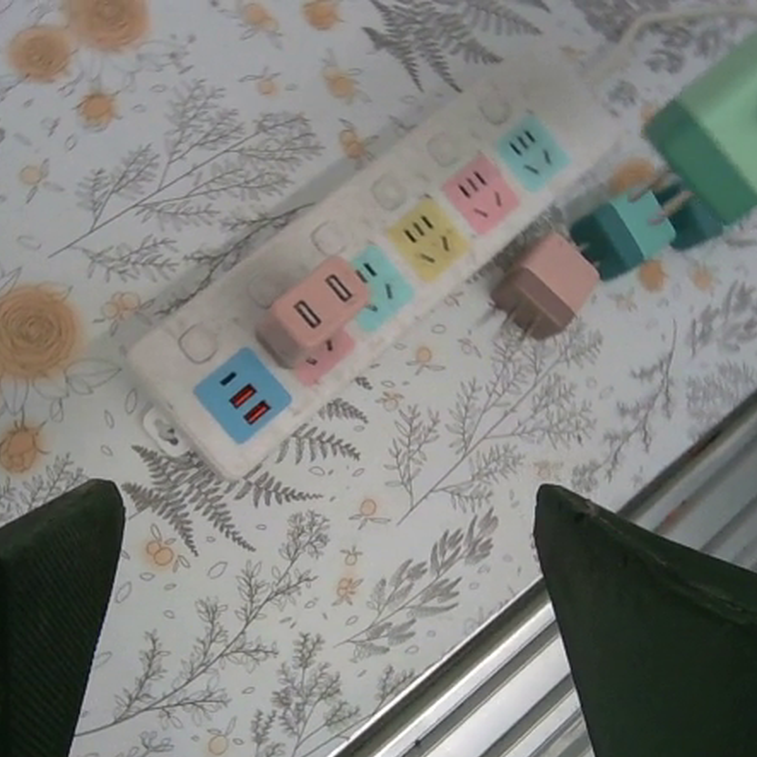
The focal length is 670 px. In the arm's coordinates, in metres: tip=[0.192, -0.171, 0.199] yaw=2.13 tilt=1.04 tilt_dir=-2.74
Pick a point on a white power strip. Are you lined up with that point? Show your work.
White power strip: pixel (404, 221)
Where the gripper would land if lowered straight down: (229, 505)
Error right in the image ≈ 0.082 m
Error up in the image ≈ 0.144 m
Image right, in the arm's axes = (cos(yaw), sin(yaw)) = (cos(2.13), sin(2.13)) = (-0.531, 0.848)
Image up, in the arm's axes = (-sin(yaw), cos(yaw)) = (-0.848, -0.531)
Move = error right × image right + error up × image up = 0.082 × (-0.531, 0.848) + 0.144 × (-0.848, -0.531) = (-0.166, -0.007) m
Target = tip + move = (0.192, -0.171) + (-0.166, -0.007) = (0.026, -0.178) m
Distance to move = √((-0.166)² + (-0.007)²) = 0.166 m
Lined up (within 0.02 m)? 0.166 ≥ 0.02, so no
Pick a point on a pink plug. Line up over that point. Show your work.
Pink plug: pixel (301, 320)
Where the gripper would land if lowered straight down: (229, 505)
Error right in the image ≈ 0.019 m
Error up in the image ≈ 0.074 m
Image right, in the arm's axes = (cos(yaw), sin(yaw)) = (cos(2.13), sin(2.13)) = (-0.531, 0.848)
Image up, in the arm's axes = (-sin(yaw), cos(yaw)) = (-0.848, -0.531)
Move = error right × image right + error up × image up = 0.019 × (-0.531, 0.848) + 0.074 × (-0.848, -0.531) = (-0.073, -0.023) m
Target = tip + move = (0.192, -0.171) + (-0.073, -0.023) = (0.119, -0.194) m
Distance to move = √((-0.073)² + (-0.023)²) = 0.077 m
Lined up before the move (within 0.02 m)? 0.077 ≥ 0.02, so no
